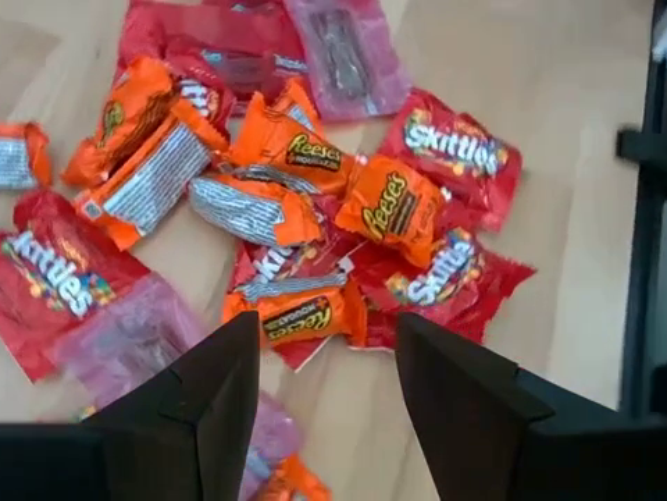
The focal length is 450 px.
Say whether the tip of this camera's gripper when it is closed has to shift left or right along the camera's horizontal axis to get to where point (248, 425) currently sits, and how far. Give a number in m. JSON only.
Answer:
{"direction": "left", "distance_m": 0.017}

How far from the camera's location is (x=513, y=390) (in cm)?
6.9

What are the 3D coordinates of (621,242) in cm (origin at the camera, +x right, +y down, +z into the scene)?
(18.2, -0.5, 30.0)

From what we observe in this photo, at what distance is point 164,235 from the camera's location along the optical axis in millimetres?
232

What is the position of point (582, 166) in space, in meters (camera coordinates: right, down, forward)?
(0.164, -0.056, 0.312)

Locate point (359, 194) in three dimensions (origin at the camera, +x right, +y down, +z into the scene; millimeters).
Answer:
(13, -30, 244)

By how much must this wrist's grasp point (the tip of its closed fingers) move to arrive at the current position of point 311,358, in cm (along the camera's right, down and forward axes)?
(-1.2, 3.5, 12.0)

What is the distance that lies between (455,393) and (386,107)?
0.24 metres

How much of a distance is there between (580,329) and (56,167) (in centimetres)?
30.8

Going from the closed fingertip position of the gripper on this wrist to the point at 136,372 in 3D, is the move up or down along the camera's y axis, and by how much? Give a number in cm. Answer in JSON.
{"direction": "down", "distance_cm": 3.7}

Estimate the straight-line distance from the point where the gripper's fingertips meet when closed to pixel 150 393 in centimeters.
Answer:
5.5

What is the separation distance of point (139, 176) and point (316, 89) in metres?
0.12

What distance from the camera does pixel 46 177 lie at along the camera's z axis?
222 mm

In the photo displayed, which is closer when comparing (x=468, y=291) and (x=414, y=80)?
(x=468, y=291)

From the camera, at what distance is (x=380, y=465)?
0.22 meters

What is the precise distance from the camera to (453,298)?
0.748 feet

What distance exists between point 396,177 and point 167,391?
0.21 meters

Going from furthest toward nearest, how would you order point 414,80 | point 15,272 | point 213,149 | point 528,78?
point 528,78 → point 414,80 → point 213,149 → point 15,272

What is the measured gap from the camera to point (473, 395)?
74mm

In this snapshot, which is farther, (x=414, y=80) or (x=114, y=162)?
(x=414, y=80)

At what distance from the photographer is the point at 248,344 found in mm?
84

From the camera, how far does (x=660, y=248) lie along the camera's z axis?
0.31 metres

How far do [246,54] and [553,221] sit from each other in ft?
0.70

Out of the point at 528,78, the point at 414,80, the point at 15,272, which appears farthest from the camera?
the point at 528,78

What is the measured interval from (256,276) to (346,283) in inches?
1.77

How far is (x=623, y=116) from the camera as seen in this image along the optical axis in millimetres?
335

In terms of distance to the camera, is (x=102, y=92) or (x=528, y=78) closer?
(x=102, y=92)
